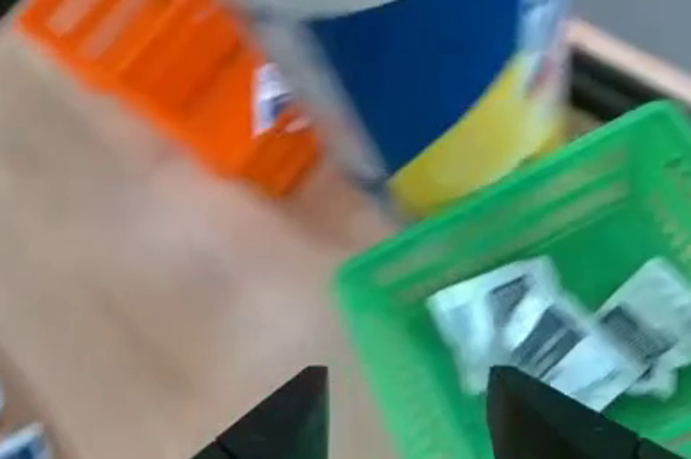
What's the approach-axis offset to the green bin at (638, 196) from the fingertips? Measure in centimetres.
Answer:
16.1 centimetres
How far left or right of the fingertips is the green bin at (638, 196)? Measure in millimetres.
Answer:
right by 116 millimetres
